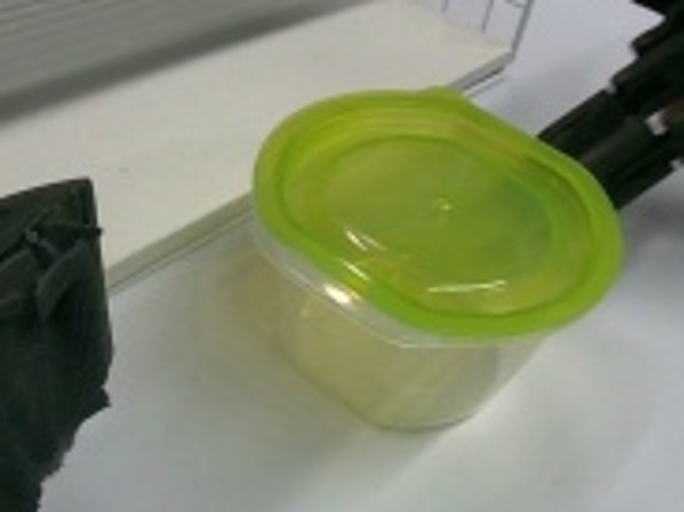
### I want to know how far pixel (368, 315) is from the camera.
195 millimetres

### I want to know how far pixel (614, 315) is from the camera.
296 millimetres

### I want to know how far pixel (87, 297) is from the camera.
88 millimetres

